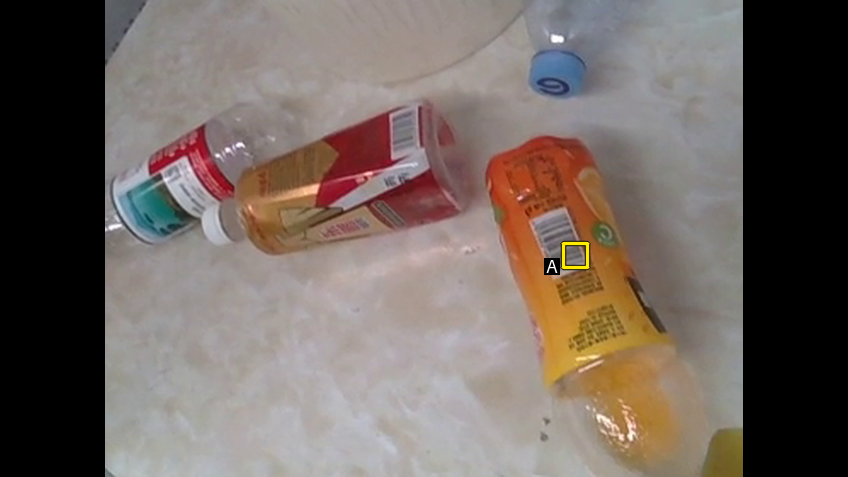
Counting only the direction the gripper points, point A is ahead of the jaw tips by 20.8 cm.
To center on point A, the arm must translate right.
